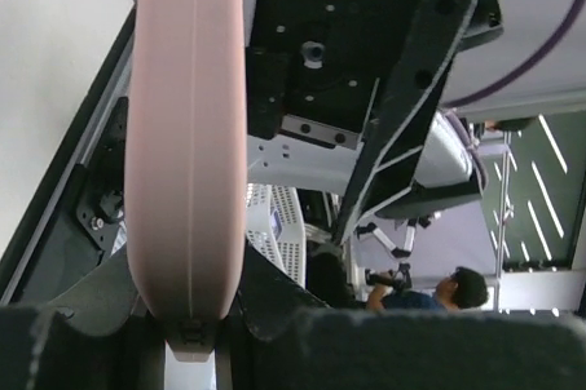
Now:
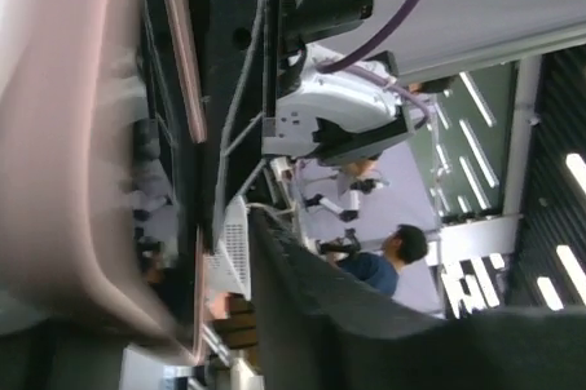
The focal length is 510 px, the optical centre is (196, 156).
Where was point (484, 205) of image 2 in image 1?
[550, 256]
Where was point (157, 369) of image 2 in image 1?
[203, 380]
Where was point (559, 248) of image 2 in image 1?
out of view
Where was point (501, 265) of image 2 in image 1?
hidden
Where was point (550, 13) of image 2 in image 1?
out of view
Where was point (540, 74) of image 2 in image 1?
out of view
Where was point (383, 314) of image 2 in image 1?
on the gripper
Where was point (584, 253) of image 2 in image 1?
out of view
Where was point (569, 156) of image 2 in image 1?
out of view
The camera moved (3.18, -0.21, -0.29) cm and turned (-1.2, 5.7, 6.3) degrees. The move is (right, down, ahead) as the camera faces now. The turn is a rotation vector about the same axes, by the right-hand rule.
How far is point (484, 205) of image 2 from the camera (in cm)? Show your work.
In image 1: (550, 256)
Lens distortion: small
Corrected for the turn = (550, 256) rotated by (1.2, -5.7, -6.3) degrees = (486, 205)
Shift in x = 486 - 484 = 2 px, too small to triangulate
Estimated depth: about 504.5 cm
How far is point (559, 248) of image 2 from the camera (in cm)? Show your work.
In image 1: out of view, so can't triangulate
Estimated depth: about 437.0 cm
